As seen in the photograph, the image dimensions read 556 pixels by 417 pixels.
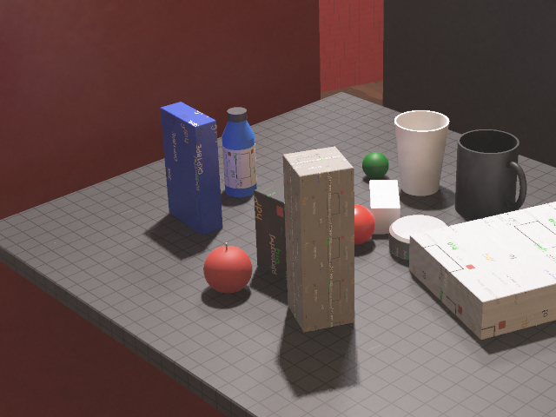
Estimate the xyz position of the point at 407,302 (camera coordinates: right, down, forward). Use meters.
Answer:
(0.171, 0.124, 1.537)

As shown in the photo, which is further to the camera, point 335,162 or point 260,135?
point 260,135

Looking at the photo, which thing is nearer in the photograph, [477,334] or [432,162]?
[477,334]

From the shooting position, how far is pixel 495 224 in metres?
1.604

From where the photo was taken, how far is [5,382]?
1990 mm

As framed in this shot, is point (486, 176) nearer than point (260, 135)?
Yes

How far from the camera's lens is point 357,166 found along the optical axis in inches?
75.56

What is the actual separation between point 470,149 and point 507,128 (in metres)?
0.364

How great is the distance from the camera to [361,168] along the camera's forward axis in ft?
6.275

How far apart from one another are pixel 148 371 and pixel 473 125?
2.508ft

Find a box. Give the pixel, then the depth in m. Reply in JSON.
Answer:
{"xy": [192, 167], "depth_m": 1.685}

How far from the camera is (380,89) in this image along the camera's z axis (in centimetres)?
443.3

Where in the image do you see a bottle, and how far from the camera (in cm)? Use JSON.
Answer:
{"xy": [239, 155], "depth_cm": 179.8}

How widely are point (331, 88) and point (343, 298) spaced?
9.884 ft

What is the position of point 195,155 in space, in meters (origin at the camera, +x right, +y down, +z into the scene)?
(-0.118, -0.075, 1.668)

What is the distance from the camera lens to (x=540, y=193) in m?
1.809

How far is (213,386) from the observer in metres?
1.385

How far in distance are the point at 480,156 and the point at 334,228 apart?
1.170 feet

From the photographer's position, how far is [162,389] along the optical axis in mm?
2255
